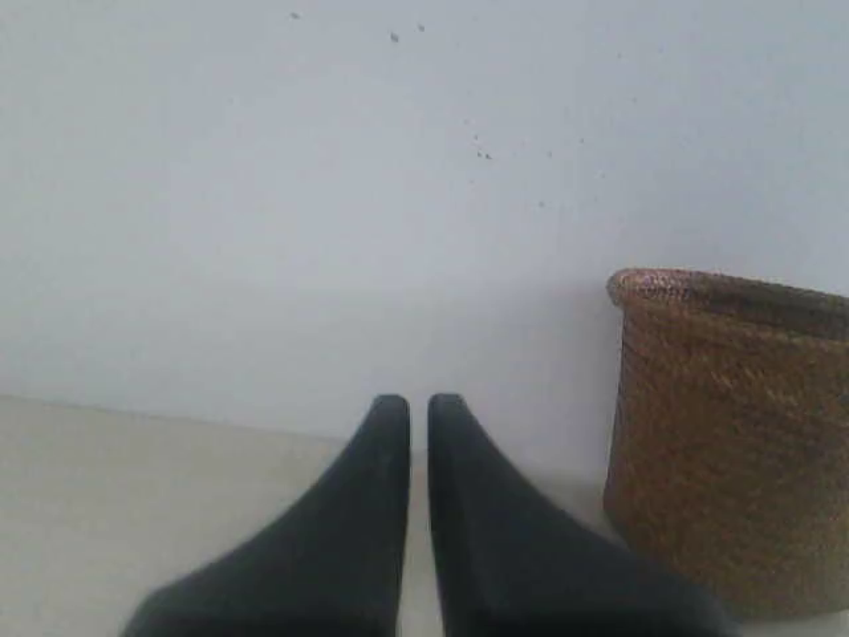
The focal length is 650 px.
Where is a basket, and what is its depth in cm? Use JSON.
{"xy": [726, 487], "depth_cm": 48.1}
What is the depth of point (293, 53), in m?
0.624
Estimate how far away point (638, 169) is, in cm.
63.6
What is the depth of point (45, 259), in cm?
68.1
